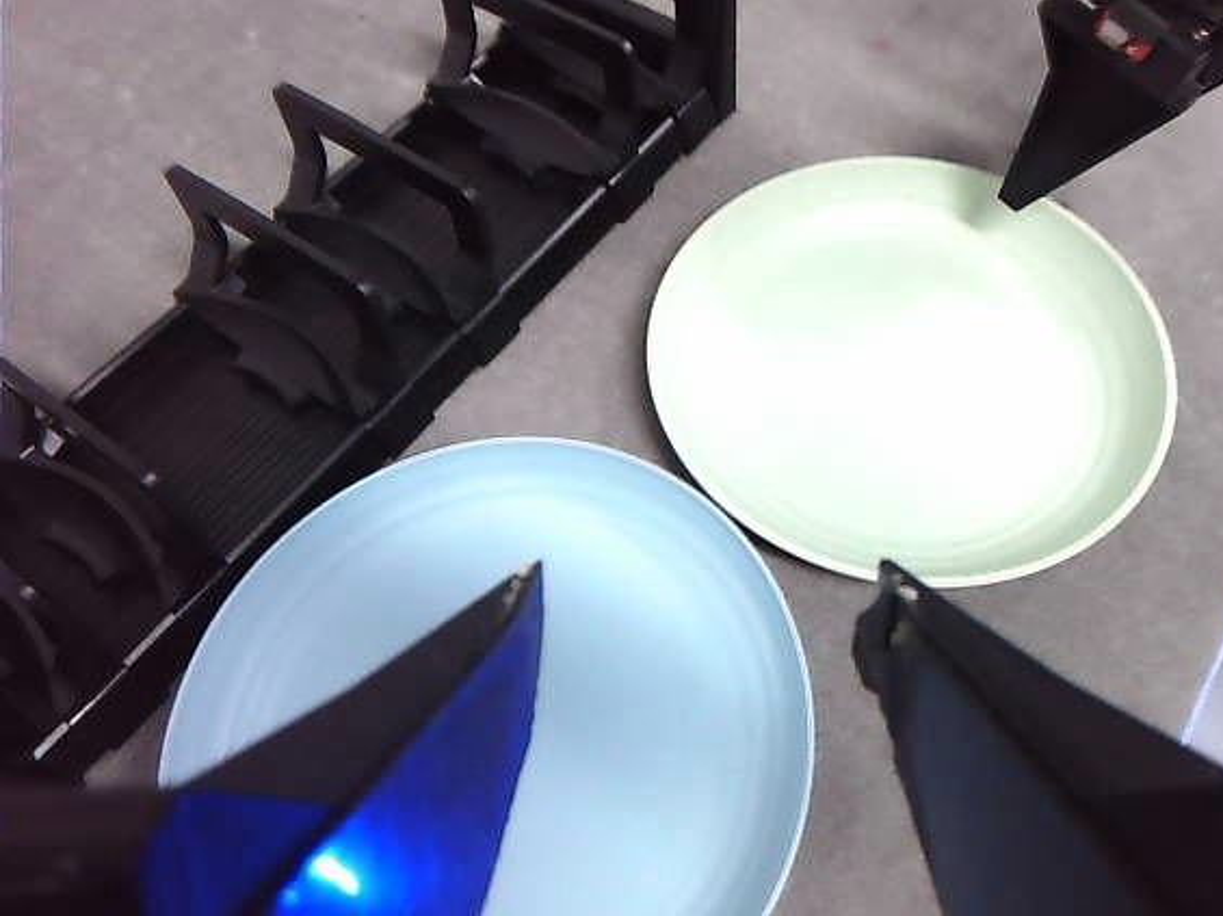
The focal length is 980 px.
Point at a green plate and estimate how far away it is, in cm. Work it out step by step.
Pixel: (916, 373)
Endpoints: (647, 340), (1176, 400)
Apparent span = √((1176 − 647)² + (400 − 340)²) = 532 px
True span ≈ 20.2 cm
Depth = focal length × true span ÷ apparent span = 980 × 20.2 ÷ 532 = 37.2 cm
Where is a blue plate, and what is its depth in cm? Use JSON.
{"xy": [661, 802], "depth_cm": 31.0}
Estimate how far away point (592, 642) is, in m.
0.34
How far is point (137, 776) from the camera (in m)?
0.33
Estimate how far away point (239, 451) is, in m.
0.38
